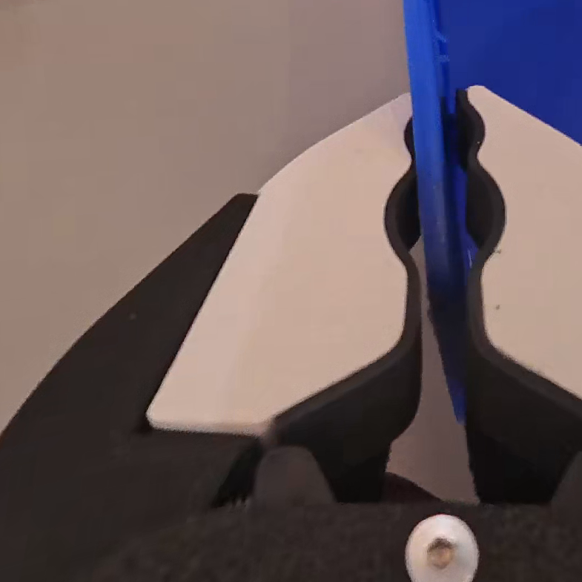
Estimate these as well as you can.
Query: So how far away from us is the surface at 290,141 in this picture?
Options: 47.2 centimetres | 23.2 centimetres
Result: 23.2 centimetres
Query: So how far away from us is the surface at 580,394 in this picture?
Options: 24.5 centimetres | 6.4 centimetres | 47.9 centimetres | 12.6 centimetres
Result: 6.4 centimetres
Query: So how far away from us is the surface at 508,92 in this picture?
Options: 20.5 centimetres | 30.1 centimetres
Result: 20.5 centimetres
